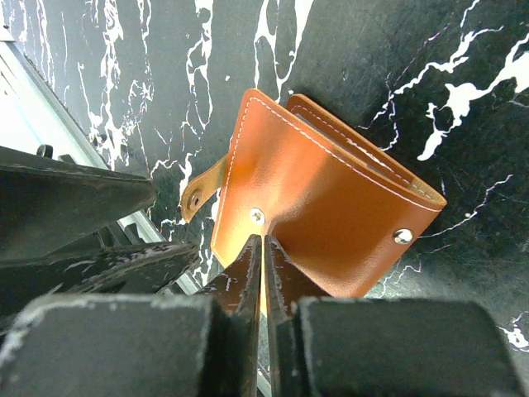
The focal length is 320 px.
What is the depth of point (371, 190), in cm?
10.7
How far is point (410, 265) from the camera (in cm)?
12.2
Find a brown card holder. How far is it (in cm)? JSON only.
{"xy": [300, 178], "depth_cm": 12.3}
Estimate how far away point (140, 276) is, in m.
0.106
